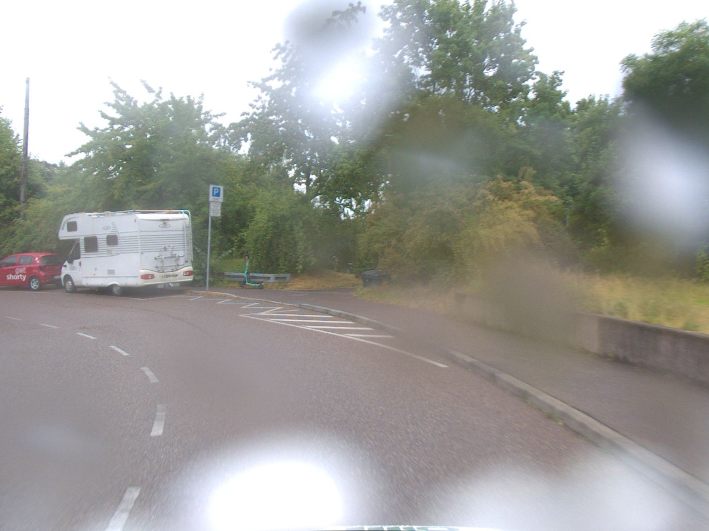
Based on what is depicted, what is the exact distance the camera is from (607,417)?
619cm

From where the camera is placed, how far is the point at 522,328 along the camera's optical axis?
41.8 feet

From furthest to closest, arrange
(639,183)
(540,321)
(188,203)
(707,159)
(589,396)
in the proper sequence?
(188,203), (639,183), (707,159), (540,321), (589,396)

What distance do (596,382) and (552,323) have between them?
12.5 feet

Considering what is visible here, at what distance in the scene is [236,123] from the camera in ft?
105

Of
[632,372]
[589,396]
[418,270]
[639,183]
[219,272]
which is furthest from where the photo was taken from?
[219,272]

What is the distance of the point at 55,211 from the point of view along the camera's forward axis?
3345 centimetres

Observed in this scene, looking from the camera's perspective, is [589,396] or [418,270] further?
[418,270]

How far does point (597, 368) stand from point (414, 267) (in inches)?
447

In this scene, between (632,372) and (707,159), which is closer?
(632,372)

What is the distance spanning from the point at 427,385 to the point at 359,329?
6.21 metres

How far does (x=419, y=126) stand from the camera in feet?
77.8

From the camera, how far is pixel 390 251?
2006cm

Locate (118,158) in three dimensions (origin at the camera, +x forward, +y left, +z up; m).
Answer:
(32.31, 10.61, 4.58)

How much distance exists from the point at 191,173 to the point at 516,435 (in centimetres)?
2732

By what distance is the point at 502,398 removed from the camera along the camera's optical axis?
7673 millimetres

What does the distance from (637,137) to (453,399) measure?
75.0ft

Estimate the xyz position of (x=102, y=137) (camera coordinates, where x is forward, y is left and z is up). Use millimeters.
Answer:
(31602, 11070, 5372)

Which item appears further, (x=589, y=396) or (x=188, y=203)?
(x=188, y=203)

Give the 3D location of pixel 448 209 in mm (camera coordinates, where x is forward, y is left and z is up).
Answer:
(17899, -2361, 1355)

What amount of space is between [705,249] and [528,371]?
18855 millimetres

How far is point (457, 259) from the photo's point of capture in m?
18.5

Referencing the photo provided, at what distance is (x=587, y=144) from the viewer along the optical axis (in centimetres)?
2786
